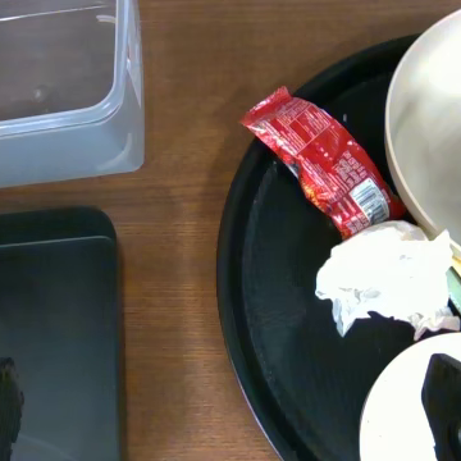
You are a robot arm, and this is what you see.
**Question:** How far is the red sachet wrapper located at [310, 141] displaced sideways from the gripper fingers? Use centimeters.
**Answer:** Right by 5.6 cm.

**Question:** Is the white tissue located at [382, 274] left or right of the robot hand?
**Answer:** Right.

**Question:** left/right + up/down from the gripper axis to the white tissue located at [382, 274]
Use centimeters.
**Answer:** Right by 9.4 cm; down by 6.0 cm.

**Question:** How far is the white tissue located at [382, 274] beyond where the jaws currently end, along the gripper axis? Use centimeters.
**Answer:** Approximately 14.0 cm.

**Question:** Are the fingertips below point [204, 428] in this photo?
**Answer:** No.

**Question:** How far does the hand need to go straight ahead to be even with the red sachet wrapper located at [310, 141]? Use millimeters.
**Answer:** Approximately 203 mm.

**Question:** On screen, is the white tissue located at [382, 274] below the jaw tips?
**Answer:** No.

